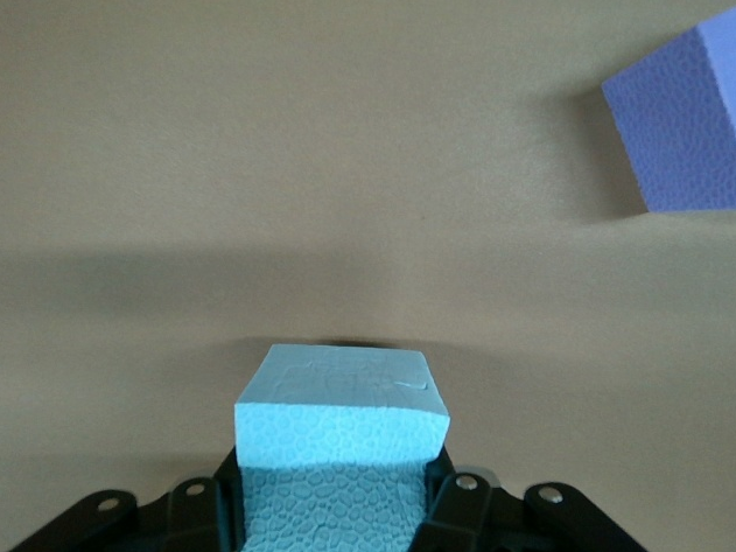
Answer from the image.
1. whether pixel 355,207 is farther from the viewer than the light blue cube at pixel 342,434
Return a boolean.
True
